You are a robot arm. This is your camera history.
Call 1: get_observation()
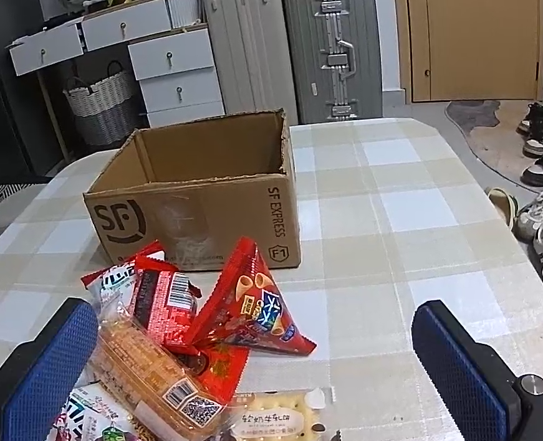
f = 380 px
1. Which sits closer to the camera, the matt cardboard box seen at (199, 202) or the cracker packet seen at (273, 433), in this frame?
the cracker packet
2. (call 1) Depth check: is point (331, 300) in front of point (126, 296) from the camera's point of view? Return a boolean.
false
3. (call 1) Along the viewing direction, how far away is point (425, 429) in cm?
24.9 centimeters
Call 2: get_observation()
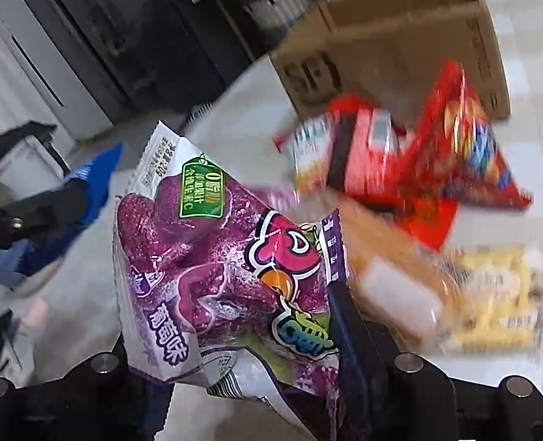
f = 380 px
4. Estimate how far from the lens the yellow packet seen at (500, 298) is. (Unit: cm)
17.9 centimeters
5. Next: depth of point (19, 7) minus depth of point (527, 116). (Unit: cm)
216.2 centimeters
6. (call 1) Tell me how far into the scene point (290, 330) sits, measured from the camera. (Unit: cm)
30.6 centimeters
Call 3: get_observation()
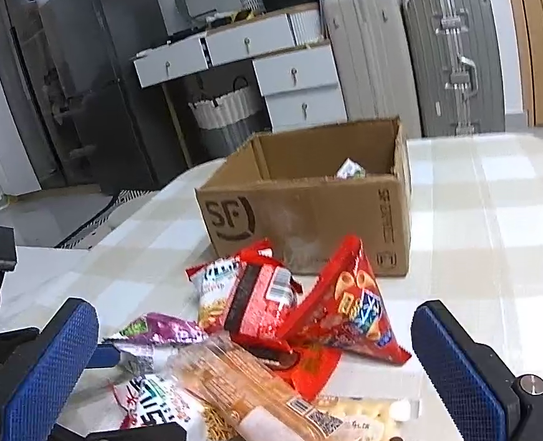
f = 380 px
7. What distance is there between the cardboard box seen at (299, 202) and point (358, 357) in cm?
15.6 centimeters
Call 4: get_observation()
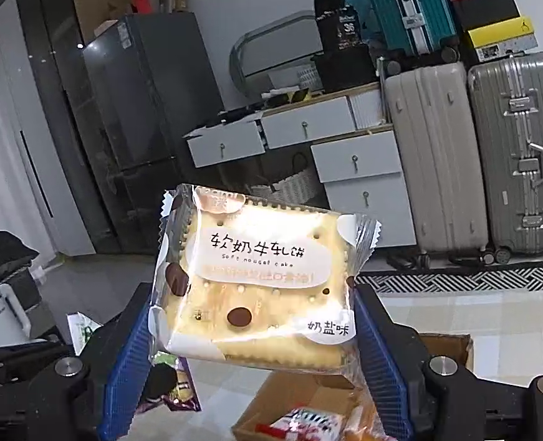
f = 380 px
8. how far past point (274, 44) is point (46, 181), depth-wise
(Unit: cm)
109.8 centimeters
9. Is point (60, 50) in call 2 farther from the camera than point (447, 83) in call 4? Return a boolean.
true
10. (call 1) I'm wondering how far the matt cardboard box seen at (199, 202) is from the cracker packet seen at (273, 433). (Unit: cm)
22.3 centimeters
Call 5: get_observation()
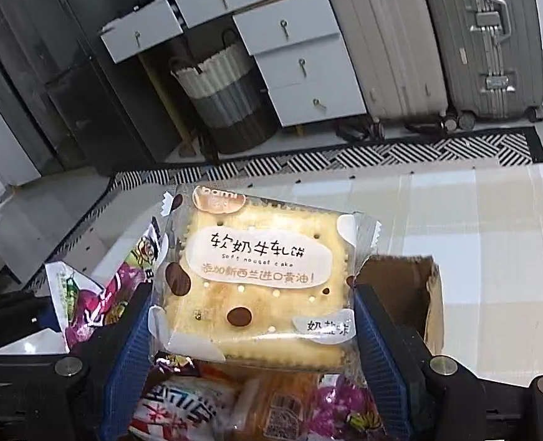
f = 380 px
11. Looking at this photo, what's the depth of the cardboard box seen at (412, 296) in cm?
22.0 centimeters
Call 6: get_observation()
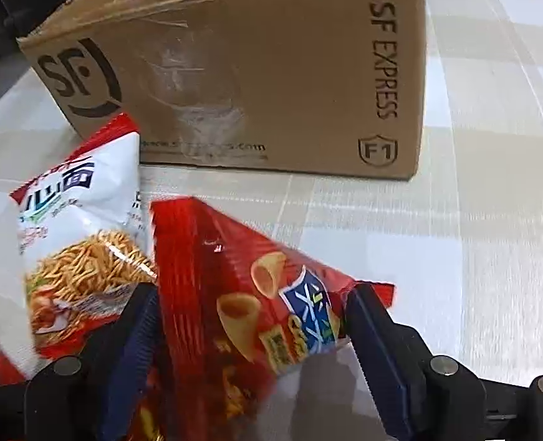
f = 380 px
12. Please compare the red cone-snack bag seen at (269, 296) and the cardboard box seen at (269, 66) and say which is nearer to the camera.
the red cone-snack bag
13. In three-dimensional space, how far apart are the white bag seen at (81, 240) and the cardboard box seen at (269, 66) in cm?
10.9 centimeters
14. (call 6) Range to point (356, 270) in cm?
17.7 centimeters
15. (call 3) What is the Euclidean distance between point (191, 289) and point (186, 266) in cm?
5.4 centimeters
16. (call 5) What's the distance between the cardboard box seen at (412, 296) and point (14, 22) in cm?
253.2 centimeters
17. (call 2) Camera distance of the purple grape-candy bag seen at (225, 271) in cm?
10.6 centimeters
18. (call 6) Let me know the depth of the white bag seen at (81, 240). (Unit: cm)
14.9 centimeters
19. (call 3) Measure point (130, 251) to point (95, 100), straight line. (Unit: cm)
202.2 centimeters
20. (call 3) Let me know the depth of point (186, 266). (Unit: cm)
49.6 centimeters
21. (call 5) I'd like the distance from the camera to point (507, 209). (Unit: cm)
34.8 centimeters
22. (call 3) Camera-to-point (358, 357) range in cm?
30.4 centimeters
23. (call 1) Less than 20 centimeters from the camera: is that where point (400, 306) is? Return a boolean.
false
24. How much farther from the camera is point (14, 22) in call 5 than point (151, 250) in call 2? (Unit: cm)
160.2 centimeters
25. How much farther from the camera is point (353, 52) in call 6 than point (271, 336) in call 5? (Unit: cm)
3.1 centimeters
